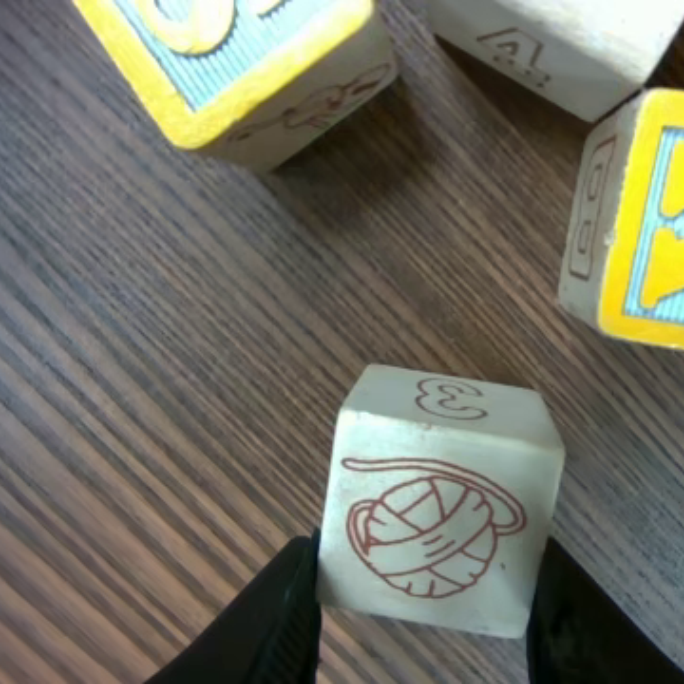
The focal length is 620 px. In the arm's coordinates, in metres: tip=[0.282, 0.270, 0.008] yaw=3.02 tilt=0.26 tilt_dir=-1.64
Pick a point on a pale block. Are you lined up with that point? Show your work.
Pale block: pixel (445, 468)
Going straight down, the gripper lands at: (424, 566)
Gap right in the image ≈ 0.003 m
Gap up in the image ≈ 0.019 m
Image right, in the arm's axes = (cos(yaw), sin(yaw)) = (cos(3.02), sin(3.02)) = (-0.993, 0.121)
Image up, in the arm's axes = (-sin(yaw), cos(yaw)) = (-0.121, -0.993)
Move = gap right × image right + gap up × image up = 0.003 × (-0.993, 0.121) + 0.019 × (-0.121, -0.993) = (-0.005, -0.019) m
Goal = tip + move = (0.282, 0.270) + (-0.005, -0.019) = (0.277, 0.251) m
Length of the move = √((-0.005)² + (-0.019)²) = 0.01965 m
Lined up (within 0.02 m)? 0.01965 < 0.02, so yes
